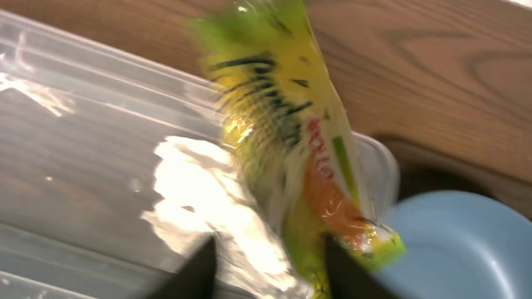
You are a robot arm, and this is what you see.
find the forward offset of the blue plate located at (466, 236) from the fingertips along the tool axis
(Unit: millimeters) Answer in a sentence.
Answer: The approach depth from the fingertips to the blue plate located at (466, 236) is about 103 millimeters.
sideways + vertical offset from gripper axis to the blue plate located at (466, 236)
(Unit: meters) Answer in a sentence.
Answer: In gripper coordinates, pointing the fingers straight at the blue plate located at (466, 236) calls for a shift of 0.171 meters to the right and 0.096 meters down.
